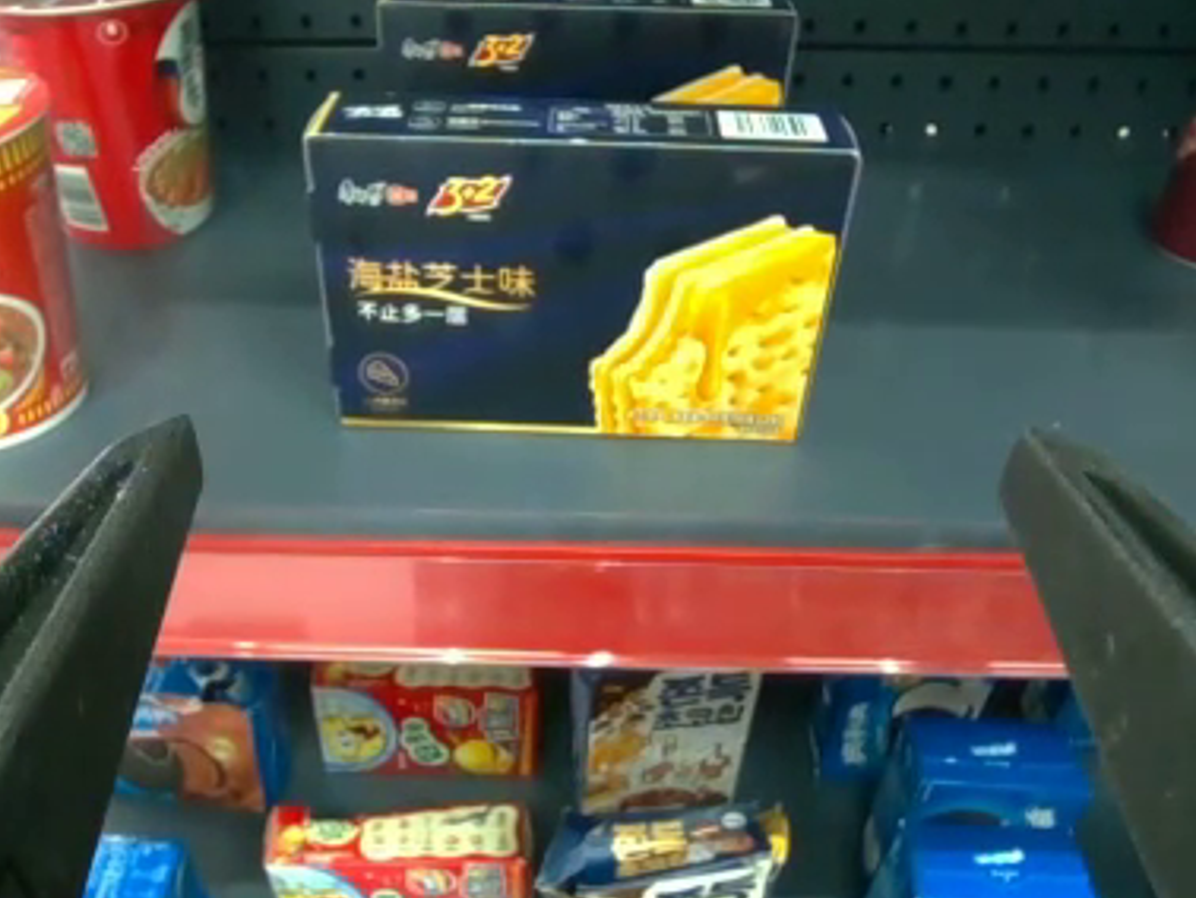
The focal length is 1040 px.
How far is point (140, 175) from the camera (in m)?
0.420
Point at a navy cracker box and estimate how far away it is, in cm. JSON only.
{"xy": [577, 251], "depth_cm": 30.0}
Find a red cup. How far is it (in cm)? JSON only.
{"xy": [80, 11], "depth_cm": 37.3}
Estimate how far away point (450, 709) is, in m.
0.670
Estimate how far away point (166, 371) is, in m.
0.372
